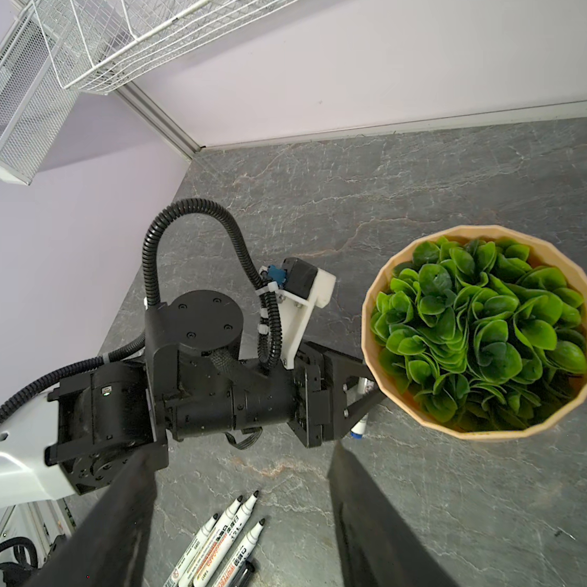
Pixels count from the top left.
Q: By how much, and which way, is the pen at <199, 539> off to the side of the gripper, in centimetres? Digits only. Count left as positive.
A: 4.7
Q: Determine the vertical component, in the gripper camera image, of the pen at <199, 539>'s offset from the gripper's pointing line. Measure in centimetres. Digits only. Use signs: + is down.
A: 36.8
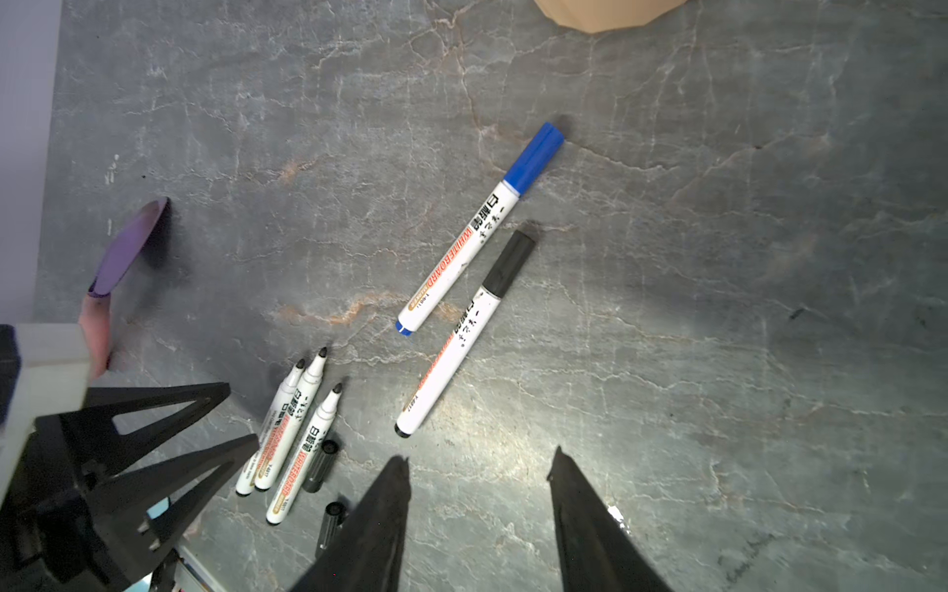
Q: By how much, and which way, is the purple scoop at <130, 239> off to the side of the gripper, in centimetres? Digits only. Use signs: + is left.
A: 31.3
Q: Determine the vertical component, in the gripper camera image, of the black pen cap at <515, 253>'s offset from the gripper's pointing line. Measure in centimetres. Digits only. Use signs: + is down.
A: -2.3
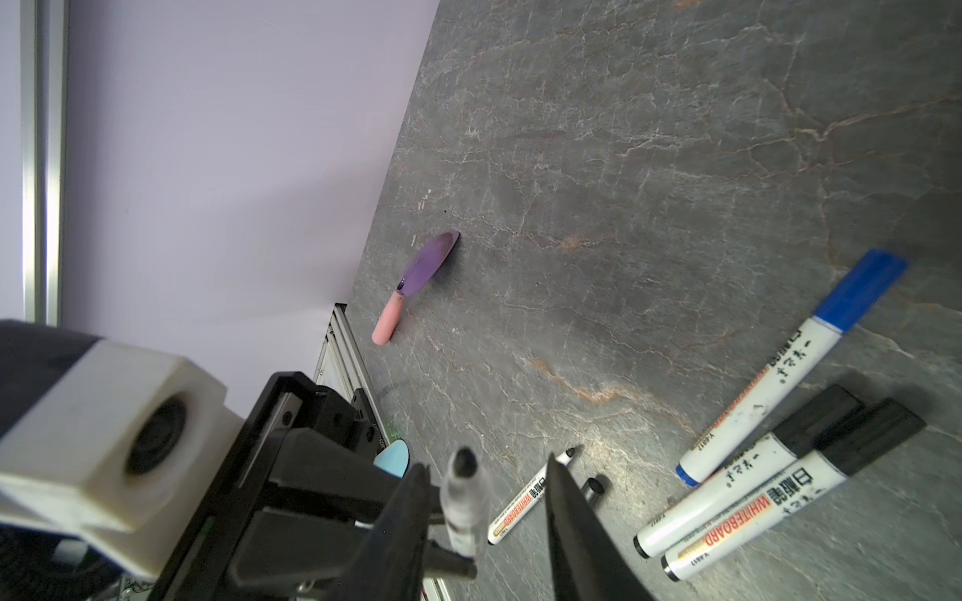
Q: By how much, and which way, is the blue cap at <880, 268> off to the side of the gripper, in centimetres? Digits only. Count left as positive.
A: -16.9
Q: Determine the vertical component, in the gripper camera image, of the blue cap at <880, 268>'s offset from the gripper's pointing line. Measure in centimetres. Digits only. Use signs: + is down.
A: -3.0
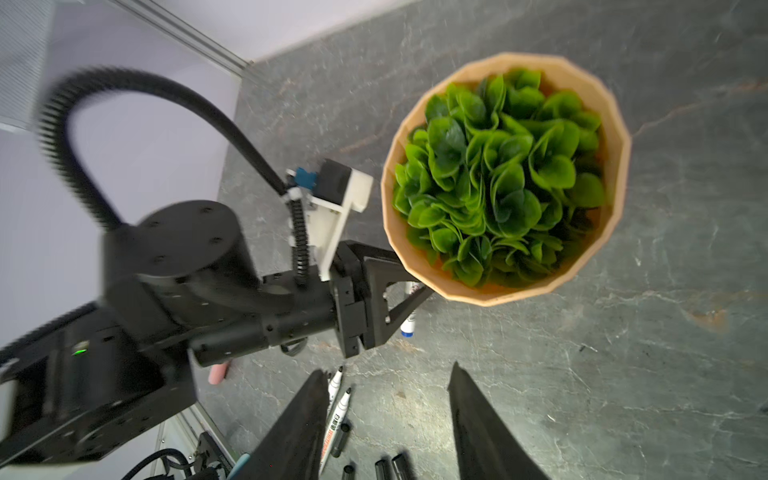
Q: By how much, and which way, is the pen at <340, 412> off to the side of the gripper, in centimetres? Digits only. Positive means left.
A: 5.7
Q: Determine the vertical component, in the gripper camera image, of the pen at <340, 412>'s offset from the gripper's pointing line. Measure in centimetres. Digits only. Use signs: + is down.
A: 24.9
